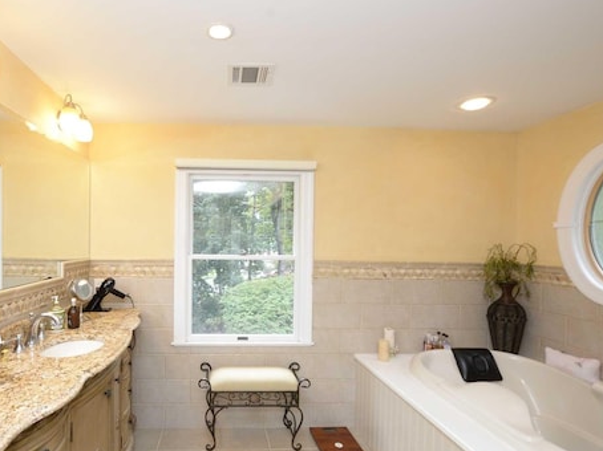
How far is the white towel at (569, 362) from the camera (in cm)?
248.4
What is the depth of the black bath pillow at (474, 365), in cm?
277.7
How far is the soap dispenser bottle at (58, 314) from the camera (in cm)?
222.1
